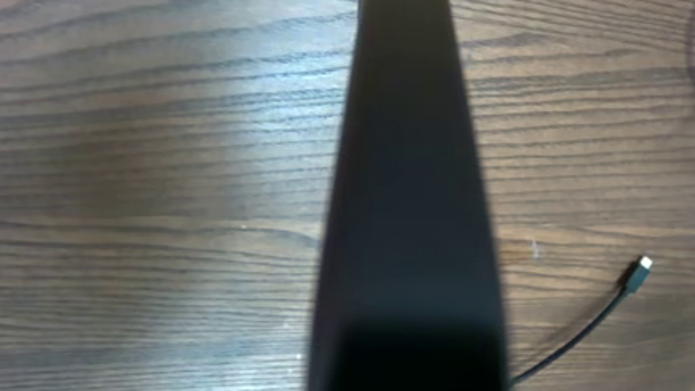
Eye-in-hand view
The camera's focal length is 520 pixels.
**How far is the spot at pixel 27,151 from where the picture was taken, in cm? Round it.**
26

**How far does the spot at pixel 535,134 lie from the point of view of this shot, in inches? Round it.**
13

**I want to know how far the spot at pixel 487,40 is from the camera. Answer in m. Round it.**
0.31

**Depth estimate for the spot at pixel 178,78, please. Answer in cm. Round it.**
27

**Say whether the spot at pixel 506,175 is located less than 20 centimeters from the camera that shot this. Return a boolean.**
false

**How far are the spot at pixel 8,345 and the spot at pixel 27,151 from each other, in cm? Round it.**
10

